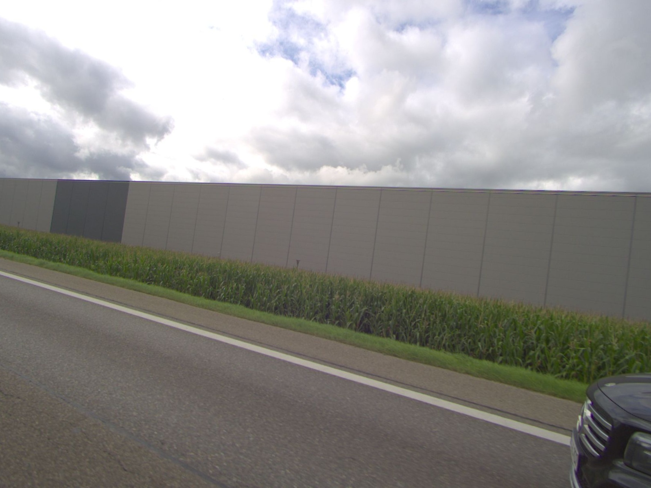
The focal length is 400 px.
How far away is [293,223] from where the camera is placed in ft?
219

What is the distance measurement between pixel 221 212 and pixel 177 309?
6788 centimetres

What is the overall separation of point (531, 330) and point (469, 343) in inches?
77.3

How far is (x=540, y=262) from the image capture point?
164 ft

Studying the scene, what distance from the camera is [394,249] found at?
5829 cm

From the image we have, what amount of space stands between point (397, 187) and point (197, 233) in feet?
130

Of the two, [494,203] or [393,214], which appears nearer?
[494,203]

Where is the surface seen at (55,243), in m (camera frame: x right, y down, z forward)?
(-18.46, -0.02, 26.43)

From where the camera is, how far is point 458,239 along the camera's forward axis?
179 feet

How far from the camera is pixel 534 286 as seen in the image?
4991 centimetres

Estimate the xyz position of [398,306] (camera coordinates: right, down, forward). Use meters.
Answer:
(2.31, 1.93, 12.89)

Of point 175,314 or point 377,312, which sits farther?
point 377,312

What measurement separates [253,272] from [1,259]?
366 inches

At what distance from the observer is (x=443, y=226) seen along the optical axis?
55604 millimetres

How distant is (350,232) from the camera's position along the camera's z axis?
61.7 metres

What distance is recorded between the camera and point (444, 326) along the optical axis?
12.5 meters

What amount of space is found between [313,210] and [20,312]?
5930 cm

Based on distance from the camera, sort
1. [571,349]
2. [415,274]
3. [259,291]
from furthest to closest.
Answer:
[415,274] > [259,291] > [571,349]

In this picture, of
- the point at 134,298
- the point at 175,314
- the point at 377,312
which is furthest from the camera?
the point at 377,312

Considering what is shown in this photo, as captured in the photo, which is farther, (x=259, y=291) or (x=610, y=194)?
(x=610, y=194)

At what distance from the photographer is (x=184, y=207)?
257 feet

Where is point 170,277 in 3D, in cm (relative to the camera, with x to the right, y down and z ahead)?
(-760, 159, 1922)

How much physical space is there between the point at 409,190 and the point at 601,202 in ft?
72.9
